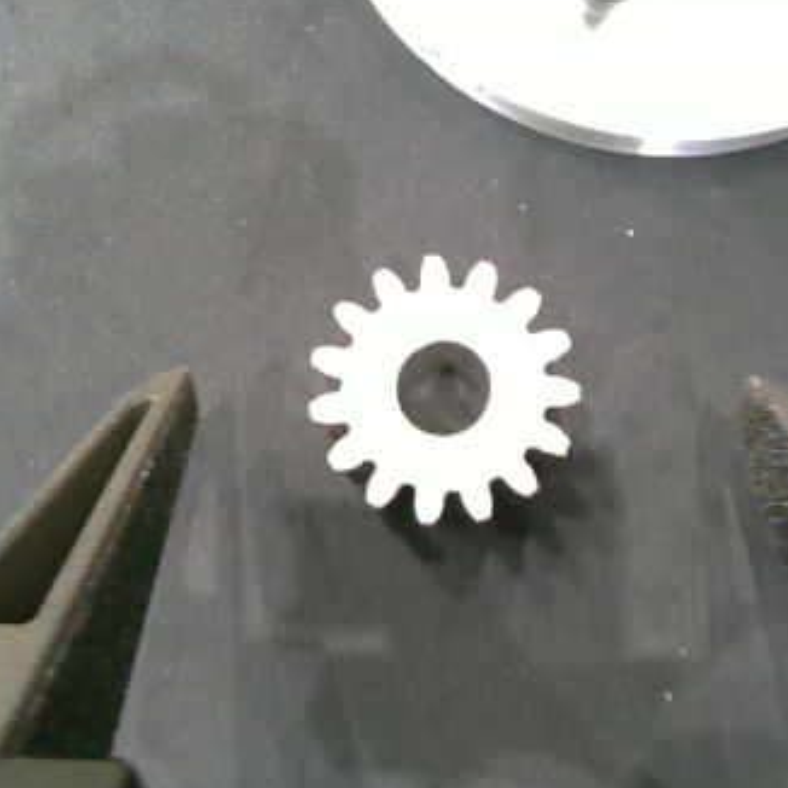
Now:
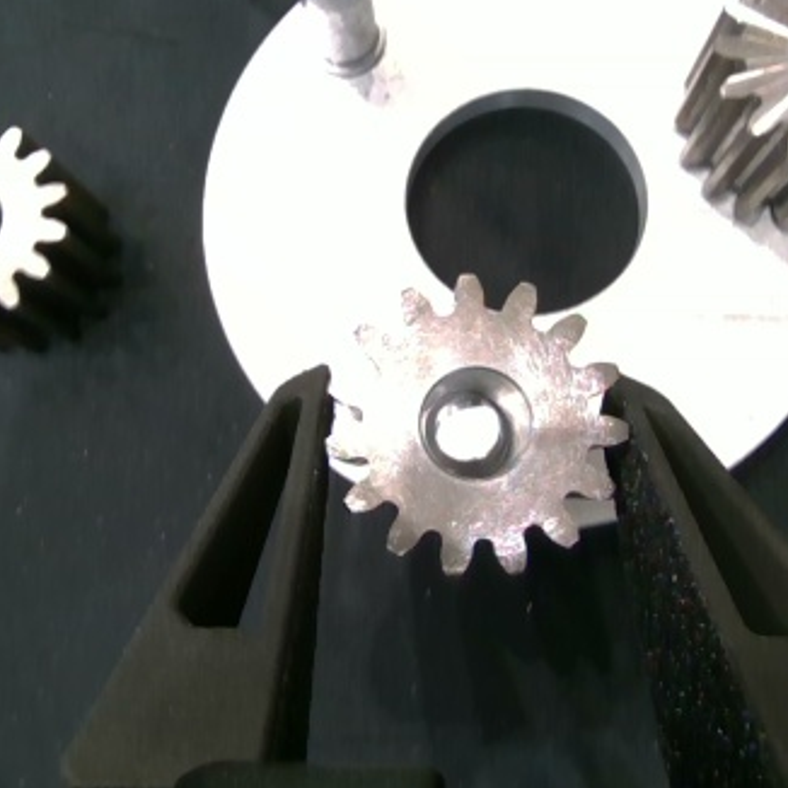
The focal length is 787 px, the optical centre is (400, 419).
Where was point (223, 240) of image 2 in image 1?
out of view
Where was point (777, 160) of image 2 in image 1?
out of view
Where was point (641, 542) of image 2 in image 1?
on the gripper
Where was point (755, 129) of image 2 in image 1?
out of view
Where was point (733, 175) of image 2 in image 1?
out of view
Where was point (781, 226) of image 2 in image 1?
out of view
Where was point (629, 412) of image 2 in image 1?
on the gripper
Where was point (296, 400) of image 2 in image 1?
on the gripper
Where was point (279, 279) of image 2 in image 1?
out of view
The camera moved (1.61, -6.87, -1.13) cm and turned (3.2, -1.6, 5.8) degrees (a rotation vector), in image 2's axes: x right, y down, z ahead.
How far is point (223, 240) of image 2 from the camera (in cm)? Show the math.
Same point in image 1: out of view, so can't triangulate
Depth by eye ≈ 16.7 cm
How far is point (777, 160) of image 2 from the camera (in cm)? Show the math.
Same point in image 1: out of view, so can't triangulate
Depth by eye ≈ 14.1 cm
